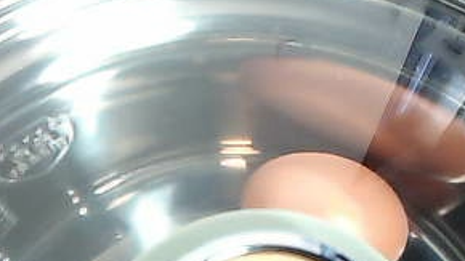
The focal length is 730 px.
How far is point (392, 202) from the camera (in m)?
0.220
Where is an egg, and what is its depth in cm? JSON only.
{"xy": [329, 204], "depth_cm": 20.8}
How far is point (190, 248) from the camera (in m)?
0.132
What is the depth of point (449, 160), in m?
0.214
